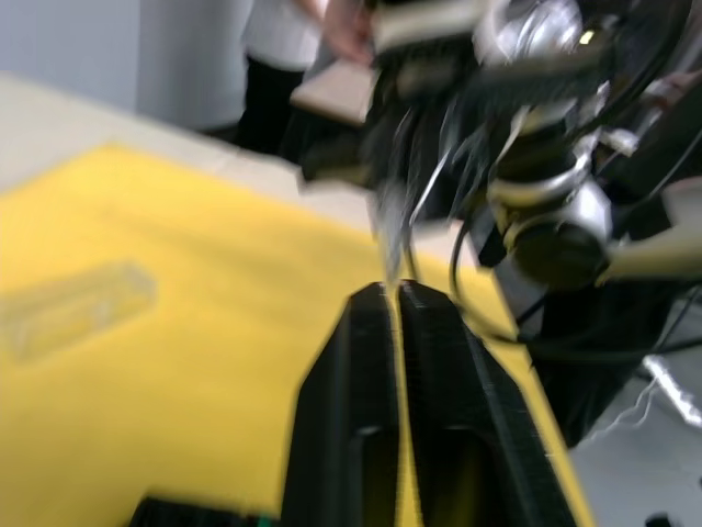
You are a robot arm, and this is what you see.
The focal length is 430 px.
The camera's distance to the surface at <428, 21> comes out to 15.4 cm.
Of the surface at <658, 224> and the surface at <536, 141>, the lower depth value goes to the surface at <536, 141>.
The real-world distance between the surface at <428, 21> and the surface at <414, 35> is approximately 0.7 cm.
